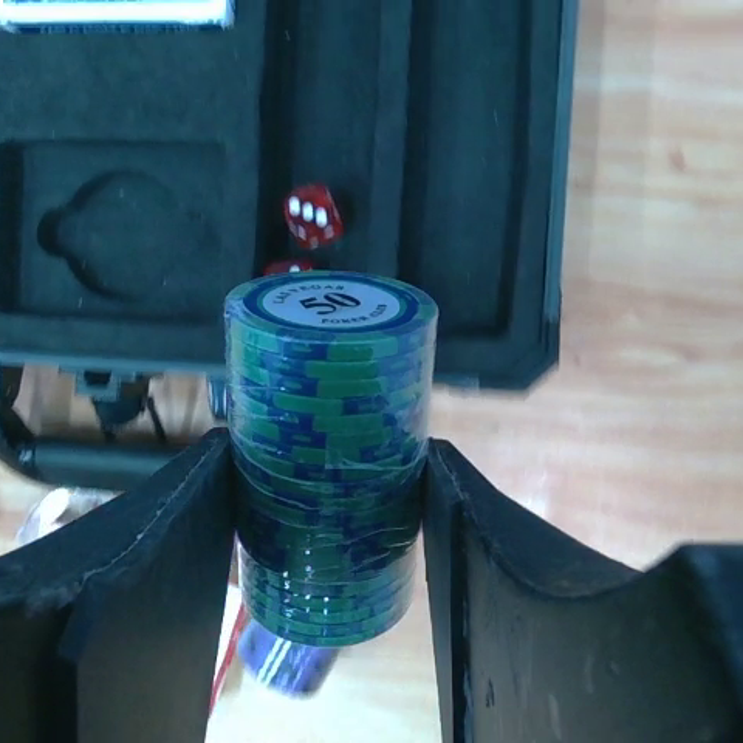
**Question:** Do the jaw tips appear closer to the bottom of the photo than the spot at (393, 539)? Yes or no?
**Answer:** No

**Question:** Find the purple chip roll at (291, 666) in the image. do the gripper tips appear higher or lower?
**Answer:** Higher

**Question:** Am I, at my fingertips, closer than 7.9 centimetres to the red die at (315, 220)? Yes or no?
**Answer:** No

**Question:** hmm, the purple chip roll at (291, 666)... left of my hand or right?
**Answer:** left

